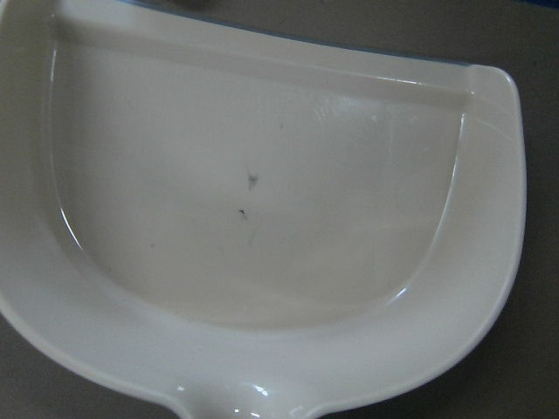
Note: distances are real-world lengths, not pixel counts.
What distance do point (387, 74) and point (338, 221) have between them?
3.38 inches

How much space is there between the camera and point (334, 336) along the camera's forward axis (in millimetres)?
189

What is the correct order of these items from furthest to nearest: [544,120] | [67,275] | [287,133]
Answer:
[544,120]
[287,133]
[67,275]

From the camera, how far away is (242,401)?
0.479 ft

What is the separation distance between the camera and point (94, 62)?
198 mm

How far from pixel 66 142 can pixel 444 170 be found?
19.1 centimetres

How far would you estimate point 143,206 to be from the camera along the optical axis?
0.193 metres

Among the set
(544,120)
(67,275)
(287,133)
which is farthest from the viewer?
(544,120)

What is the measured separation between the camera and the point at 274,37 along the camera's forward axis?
8.42 inches

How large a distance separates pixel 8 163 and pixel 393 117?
0.619ft

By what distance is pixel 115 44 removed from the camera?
20.0 cm

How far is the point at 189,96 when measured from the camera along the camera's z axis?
7.99 inches

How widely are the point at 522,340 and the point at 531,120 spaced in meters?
0.122

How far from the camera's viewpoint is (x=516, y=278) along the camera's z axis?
0.712 ft

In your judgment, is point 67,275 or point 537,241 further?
point 537,241

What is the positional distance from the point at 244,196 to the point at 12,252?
0.103m

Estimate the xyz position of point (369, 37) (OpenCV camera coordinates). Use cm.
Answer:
(4.9, -9.6, 22.3)

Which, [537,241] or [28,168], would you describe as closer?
[28,168]

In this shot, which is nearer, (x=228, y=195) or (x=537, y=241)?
(x=228, y=195)

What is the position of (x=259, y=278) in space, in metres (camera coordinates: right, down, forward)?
(-0.010, 0.032, 0.196)

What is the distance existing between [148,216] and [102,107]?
5.7cm

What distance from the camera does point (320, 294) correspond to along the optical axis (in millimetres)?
200

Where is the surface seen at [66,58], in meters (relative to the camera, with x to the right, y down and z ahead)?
(-0.103, -0.074, 0.196)
